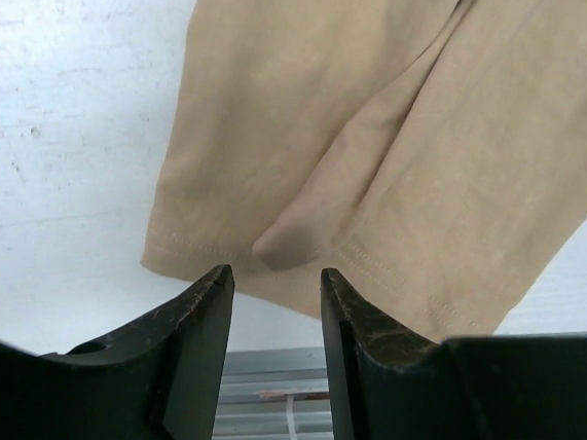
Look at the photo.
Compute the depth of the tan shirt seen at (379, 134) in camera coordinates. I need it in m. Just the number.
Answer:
0.178
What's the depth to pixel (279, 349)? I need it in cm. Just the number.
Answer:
22.6
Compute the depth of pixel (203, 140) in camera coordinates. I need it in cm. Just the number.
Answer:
18.3
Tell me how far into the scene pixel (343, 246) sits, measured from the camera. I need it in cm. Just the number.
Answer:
19.7
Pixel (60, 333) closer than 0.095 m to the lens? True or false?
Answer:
false
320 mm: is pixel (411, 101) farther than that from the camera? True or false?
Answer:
false
